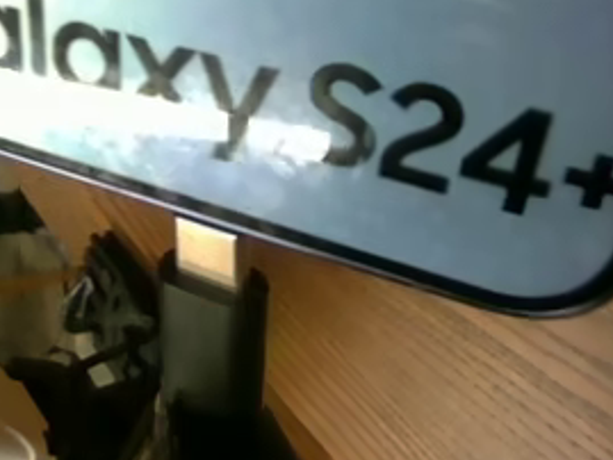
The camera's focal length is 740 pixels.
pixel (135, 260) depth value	22.0 in
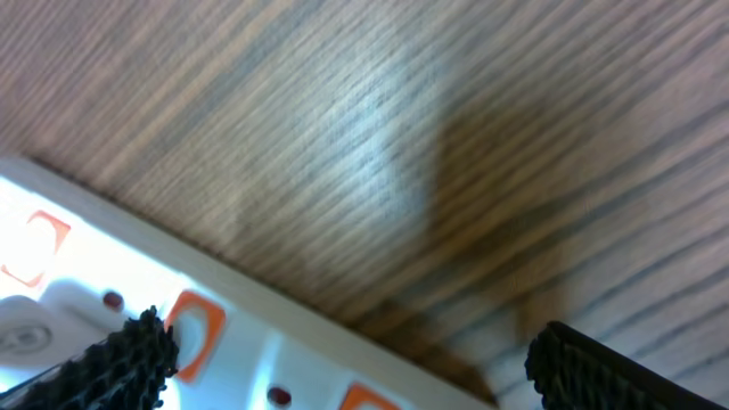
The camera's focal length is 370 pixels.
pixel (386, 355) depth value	4.3 in
